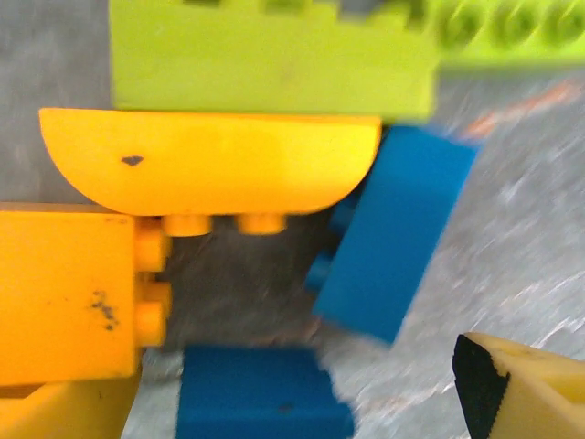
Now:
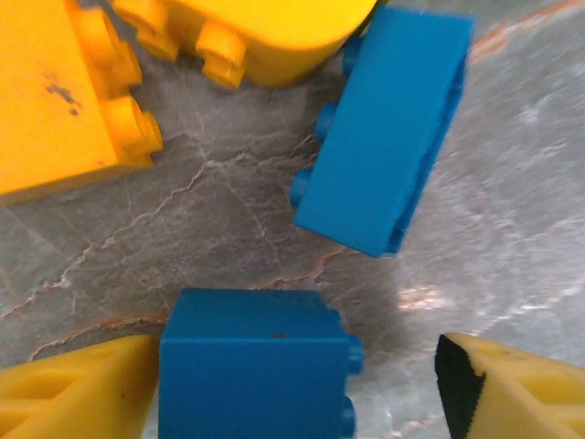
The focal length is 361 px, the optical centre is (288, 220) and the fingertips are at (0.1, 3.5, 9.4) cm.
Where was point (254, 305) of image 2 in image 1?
[256, 369]
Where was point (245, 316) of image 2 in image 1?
[251, 381]
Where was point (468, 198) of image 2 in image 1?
[452, 265]
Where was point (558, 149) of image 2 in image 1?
[531, 224]
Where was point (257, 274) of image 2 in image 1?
[257, 332]
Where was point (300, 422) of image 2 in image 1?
out of view
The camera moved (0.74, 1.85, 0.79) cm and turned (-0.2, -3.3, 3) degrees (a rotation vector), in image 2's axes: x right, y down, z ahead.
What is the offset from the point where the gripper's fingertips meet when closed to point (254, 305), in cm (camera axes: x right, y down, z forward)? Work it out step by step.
Same point in image 1: (256, 369)
Lens distortion: small
Without the rotation = (256, 369) rotated by (0.2, 3.3, -3) degrees = (285, 368)
Shift in y = 368 - 305 = 63 px
Pixels from centre = 368 - 220 = 148 px
Depth = (focal length × move down - pixels from centre × move ahead) / shift = (361 × 1.85 - 148 × 0.79) / 63 = (667.85 - 116.92) / 63 = 550.93 / 63 = 8.7 cm
Right of the camera = (x - centre x) × depth / focal length = (254 - 288) × 8.7 / 361 = -0.8 cm
Down from the camera = (y - centre y) × depth / focal length = (305 - 220) × 8.7 / 361 = 2.0 cm
From the fingertips = (right, down, depth) - fingertips = (-0.8, 2.0, 8.7) - (0.1, 3.5, 9.4) = (-0.9, -1.5, -0.7) cm
Between the fingers? maybe
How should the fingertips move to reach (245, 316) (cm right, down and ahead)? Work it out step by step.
Same point in image 1: (251, 381)
Lens distortion: small
Without the rotation = (251, 381) rotated by (0.2, 3.3, -3) degrees = (280, 380)
Shift in y = 380 - 316 = 64 px
Pixels from centre = 380 - 220 = 160 px
Depth = (focal length × move down - pixels from centre × move ahead) / shift = (361 × 1.85 - 160 × 0.79) / 64 = (667.85 - 126.4) / 64 = 541.45 / 64 = 8.5 cm
Right of the camera = (x - centre x) × depth / focal length = (245 - 288) × 8.5 / 361 = -1.0 cm
Down from the camera = (y - centre y) × depth / focal length = (316 - 220) × 8.5 / 361 = 2.3 cm
From the fingertips = (right, down, depth) - fingertips = (-1.0, 2.3, 8.5) - (0.1, 3.5, 9.4) = (-1.1, -1.2, -0.9) cm
Between the fingers? maybe
